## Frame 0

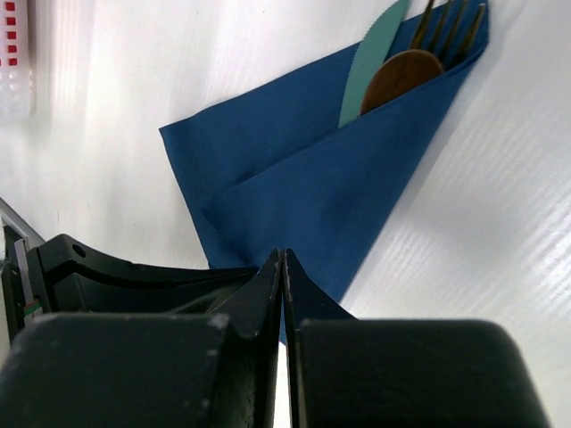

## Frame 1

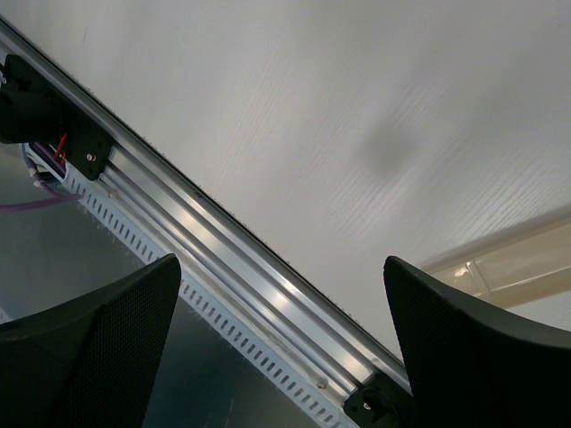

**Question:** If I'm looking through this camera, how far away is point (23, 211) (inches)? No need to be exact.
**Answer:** 22 inches

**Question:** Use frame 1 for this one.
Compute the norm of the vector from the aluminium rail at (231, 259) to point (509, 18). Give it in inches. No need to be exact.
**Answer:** 13 inches

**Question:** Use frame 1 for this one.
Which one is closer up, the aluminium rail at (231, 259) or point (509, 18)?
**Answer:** point (509, 18)

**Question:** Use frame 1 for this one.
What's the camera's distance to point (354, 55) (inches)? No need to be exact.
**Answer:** 12 inches

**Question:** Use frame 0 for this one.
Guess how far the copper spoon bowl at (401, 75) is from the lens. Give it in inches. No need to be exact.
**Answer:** 6 inches

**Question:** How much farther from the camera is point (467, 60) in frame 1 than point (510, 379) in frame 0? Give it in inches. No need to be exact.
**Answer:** 9 inches

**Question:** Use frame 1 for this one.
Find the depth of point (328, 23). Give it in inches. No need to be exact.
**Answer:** 12 inches

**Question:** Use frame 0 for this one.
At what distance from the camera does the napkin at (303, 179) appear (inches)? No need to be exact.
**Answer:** 8 inches

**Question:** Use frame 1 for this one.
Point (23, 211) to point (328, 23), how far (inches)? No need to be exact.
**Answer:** 21 inches

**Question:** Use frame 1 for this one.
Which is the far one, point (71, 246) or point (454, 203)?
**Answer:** point (71, 246)

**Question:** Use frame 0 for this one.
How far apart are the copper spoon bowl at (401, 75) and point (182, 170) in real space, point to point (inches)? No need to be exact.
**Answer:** 6 inches

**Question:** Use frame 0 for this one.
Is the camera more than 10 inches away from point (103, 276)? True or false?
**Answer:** false

